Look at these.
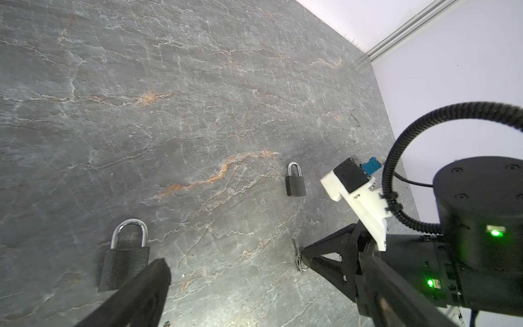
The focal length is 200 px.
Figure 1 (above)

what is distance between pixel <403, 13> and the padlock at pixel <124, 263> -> Approx. 0.888 metres
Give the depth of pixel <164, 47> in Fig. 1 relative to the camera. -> Approx. 0.248 metres
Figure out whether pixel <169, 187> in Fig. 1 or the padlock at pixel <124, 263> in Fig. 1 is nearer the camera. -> The padlock at pixel <124, 263> in Fig. 1
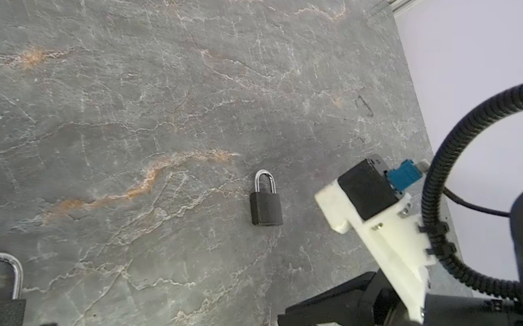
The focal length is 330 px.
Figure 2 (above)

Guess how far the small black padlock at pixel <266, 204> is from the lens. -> Approx. 0.318 metres
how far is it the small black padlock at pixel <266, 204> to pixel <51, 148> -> Approx. 0.187 metres
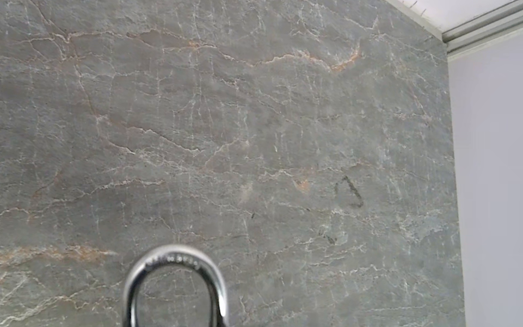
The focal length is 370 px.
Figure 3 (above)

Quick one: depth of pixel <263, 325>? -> Approx. 0.355 metres
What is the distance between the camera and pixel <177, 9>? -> Approx. 0.350 metres
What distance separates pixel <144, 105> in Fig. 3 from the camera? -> Approx. 0.308 metres
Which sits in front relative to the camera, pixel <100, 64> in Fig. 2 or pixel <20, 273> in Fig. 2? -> Pixel <20, 273> in Fig. 2
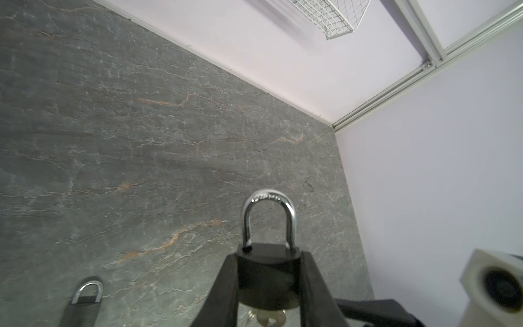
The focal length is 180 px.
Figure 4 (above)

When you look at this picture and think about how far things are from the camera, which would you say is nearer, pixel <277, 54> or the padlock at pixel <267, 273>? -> The padlock at pixel <267, 273>
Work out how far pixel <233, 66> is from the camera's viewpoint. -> Approx. 0.564 metres
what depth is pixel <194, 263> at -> Approx. 0.318 metres
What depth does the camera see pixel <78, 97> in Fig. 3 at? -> Approx. 0.270 metres
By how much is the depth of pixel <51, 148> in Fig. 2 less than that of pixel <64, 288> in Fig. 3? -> 0.035 metres
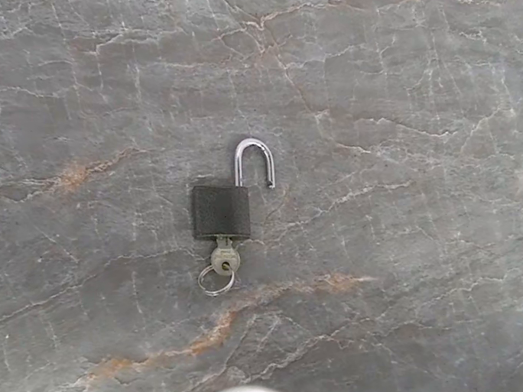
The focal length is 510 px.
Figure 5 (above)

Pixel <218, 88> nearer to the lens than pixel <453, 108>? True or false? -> True
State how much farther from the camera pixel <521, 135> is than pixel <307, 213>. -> Approx. 0.069 metres
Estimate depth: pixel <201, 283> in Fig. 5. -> Approx. 0.288 metres
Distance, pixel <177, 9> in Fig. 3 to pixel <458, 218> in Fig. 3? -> Approx. 0.491 metres
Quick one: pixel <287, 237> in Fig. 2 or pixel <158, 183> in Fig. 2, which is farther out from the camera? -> Pixel <287, 237> in Fig. 2
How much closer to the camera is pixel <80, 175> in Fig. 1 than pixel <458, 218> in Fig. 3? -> 0.449 metres
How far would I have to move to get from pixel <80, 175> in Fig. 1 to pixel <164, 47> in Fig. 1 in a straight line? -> Approx. 0.171 metres
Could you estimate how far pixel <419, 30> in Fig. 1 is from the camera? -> Approx. 0.629 metres
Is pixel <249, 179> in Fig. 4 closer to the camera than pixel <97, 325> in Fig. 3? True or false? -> False
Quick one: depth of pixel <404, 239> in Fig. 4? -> Approx. 0.571 metres
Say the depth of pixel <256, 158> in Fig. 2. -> Approx. 0.340 metres
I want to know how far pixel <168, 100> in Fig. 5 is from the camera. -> Approx. 0.314 metres
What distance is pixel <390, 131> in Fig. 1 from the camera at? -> Approx. 0.622 metres
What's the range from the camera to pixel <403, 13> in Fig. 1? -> Approx. 0.611 metres
